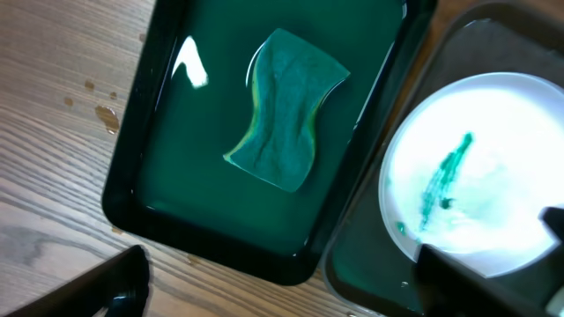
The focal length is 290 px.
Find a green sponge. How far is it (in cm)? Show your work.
Pixel: (298, 74)
Edges: (258, 177), (311, 45)
Size in the image = √((311 - 258)² + (177 - 45)²) = 142 px
Physical size ≈ 11.0 cm
Depth = focal length × physical size / size in the image = 290 × 11.0 / 142 = 22.5 cm
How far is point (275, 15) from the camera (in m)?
0.235
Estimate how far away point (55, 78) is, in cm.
24.5
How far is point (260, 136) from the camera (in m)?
0.228
